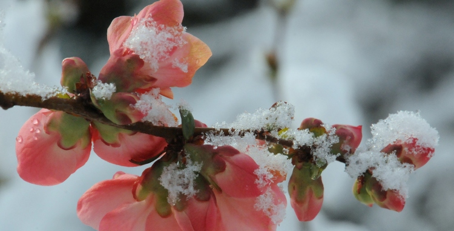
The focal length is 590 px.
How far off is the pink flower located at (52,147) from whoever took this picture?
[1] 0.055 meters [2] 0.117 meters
2
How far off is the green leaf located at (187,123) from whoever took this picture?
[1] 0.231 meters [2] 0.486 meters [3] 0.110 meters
3
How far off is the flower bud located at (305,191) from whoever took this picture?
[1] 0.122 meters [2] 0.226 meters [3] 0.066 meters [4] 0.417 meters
1
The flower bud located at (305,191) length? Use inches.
0.5 inches
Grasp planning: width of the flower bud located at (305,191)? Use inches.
0.3 inches
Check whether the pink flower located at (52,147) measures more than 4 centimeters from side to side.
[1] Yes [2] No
2
